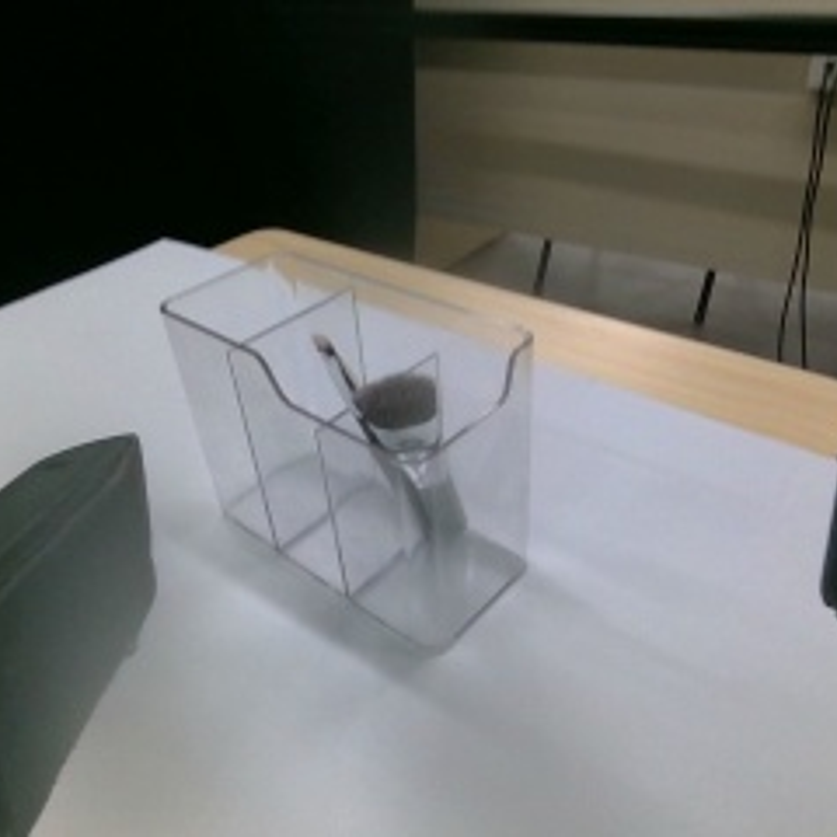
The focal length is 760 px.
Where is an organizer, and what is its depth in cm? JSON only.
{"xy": [399, 514], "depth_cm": 22.9}
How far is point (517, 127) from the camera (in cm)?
152.7
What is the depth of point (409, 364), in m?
0.28
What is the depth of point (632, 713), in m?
0.24
